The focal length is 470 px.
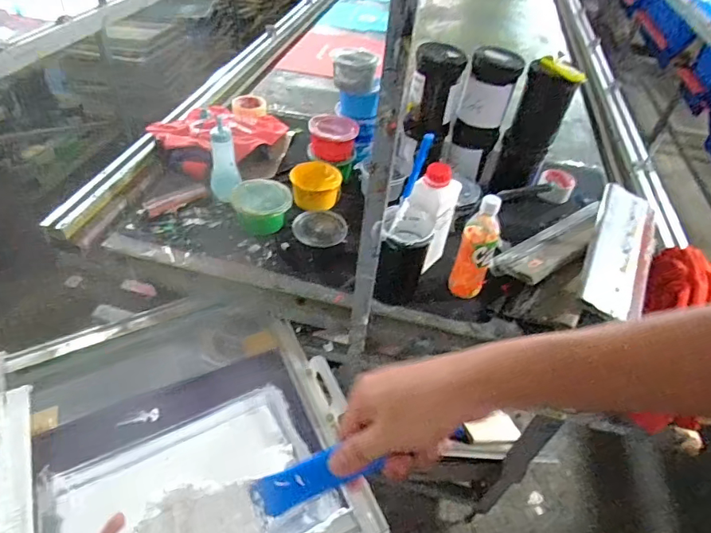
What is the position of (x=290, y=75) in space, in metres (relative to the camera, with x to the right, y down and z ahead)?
(-0.203, -0.594, 1.454)

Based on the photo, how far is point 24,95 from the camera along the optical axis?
1.82 m

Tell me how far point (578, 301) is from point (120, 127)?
208.2 cm

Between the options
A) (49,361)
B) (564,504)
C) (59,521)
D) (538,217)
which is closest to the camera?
(59,521)

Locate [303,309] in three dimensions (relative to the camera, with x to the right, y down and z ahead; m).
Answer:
(-0.098, 0.081, 0.888)

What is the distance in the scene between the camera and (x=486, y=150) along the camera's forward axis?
108.0 cm

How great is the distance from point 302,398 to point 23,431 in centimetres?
42.8

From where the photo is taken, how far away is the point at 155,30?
88.01 inches

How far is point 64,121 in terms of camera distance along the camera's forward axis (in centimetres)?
194.9

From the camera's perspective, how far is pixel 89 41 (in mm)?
1914

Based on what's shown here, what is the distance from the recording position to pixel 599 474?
4.339 ft

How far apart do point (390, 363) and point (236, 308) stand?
1.027 ft

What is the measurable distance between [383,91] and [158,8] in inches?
92.72

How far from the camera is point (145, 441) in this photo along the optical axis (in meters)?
0.77

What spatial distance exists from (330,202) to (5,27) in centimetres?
114.0

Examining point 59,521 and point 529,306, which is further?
point 529,306

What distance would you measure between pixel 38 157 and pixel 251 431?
166.8 centimetres

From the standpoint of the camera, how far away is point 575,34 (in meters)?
2.07

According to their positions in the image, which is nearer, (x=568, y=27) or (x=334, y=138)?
(x=334, y=138)

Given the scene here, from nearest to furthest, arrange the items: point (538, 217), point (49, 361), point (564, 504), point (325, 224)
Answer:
point (49, 361), point (325, 224), point (538, 217), point (564, 504)

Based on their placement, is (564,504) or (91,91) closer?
(564,504)

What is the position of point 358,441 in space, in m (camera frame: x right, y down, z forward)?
(0.002, 0.124, 0.332)

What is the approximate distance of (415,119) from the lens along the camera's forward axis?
1020 mm
